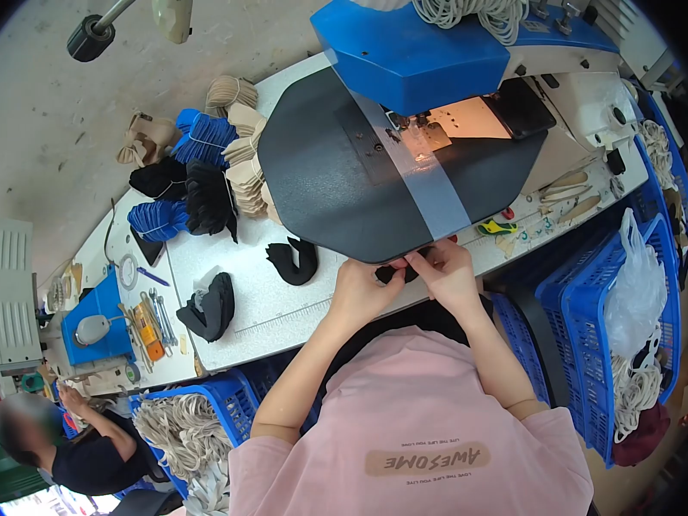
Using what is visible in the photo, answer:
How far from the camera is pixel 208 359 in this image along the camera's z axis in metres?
0.453

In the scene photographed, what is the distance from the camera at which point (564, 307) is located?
44.4cm

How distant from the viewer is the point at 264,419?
31.8 cm

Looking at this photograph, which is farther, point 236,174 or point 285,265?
point 285,265

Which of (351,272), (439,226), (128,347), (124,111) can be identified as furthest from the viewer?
(128,347)

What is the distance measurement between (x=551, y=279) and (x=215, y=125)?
880mm

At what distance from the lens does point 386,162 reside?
0.762 ft

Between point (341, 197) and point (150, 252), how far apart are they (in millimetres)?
529

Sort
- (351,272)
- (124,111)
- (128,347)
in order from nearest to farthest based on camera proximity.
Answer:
(351,272)
(124,111)
(128,347)

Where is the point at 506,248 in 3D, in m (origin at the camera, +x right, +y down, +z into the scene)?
(0.266, -0.018, 0.371)

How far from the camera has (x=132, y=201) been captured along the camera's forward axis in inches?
22.08

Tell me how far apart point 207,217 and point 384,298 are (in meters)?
0.287

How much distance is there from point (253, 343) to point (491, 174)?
0.440 meters

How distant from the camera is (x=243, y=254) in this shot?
450 millimetres

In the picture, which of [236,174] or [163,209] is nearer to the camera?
[236,174]

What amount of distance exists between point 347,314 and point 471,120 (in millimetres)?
257

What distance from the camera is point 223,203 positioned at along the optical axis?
402 mm

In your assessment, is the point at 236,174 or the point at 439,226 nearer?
the point at 439,226

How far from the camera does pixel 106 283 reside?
0.501 meters

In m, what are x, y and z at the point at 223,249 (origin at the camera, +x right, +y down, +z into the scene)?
(-0.225, -0.018, 0.460)

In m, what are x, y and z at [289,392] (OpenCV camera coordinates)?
(-0.073, 0.184, 0.322)

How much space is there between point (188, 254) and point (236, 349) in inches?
8.59

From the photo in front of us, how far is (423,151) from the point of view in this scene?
22.6 centimetres
